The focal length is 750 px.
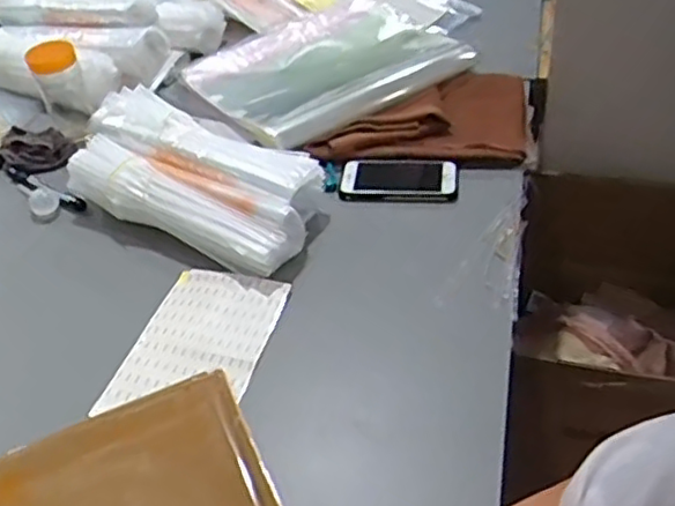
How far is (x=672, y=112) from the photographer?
1.017 meters

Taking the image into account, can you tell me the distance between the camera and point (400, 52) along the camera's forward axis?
3.669 ft

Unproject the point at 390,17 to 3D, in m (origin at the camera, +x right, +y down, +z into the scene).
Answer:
(0.079, -0.355, 1.127)

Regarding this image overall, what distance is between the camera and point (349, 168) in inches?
35.88

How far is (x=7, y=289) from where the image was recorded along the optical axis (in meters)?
0.891

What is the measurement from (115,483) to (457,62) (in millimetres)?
712

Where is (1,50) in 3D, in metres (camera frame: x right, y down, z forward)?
(-0.496, -0.299, 1.095)

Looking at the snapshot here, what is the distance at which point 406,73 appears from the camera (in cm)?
105.8

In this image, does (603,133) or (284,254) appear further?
(603,133)

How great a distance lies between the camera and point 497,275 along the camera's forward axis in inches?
29.63

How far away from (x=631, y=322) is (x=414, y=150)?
1.353 ft

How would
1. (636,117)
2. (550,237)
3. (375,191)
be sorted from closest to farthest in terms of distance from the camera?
(375,191) → (636,117) → (550,237)

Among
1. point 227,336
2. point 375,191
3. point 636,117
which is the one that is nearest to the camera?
point 227,336

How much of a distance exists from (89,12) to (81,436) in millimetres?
705

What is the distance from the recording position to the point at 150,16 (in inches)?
43.70

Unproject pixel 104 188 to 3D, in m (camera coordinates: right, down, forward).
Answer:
(-0.265, -0.073, 0.846)

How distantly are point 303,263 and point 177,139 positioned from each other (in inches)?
8.62

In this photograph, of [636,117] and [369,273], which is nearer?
[369,273]

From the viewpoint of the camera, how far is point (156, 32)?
1090 millimetres

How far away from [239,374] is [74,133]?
1.663ft

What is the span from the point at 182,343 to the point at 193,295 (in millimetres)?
61

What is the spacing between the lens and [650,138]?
42.32 inches

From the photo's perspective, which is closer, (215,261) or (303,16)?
(215,261)
